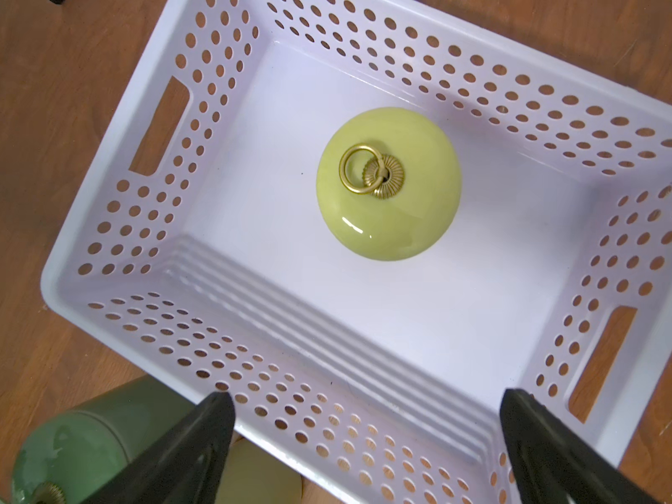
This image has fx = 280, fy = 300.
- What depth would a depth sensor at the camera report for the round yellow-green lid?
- Its depth is about 15.0 centimeters.
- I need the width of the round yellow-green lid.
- The round yellow-green lid: about 7.8 centimeters.
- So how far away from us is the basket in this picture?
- 23.4 centimeters from the camera.
